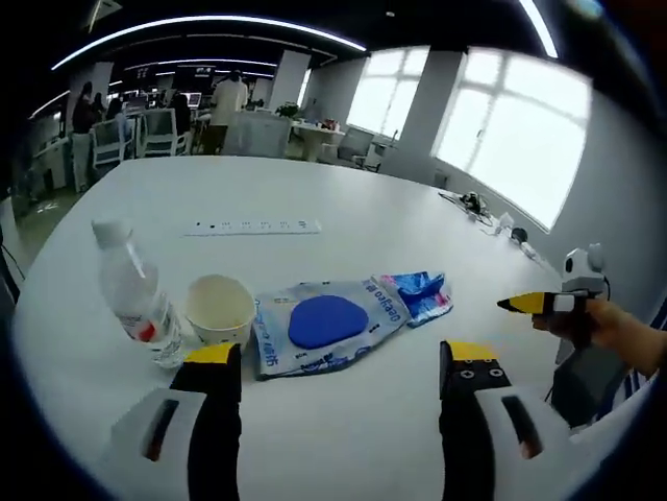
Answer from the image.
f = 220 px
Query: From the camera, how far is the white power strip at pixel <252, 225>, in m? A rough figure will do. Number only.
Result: 0.42
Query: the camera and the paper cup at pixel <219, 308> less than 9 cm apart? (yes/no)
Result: No.
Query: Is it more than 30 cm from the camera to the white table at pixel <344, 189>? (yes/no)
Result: Yes.
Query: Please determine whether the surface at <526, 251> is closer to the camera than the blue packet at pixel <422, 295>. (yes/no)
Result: No.
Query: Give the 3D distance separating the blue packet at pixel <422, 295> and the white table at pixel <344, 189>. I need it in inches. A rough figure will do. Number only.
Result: 20
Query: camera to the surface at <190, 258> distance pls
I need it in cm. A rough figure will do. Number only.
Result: 30
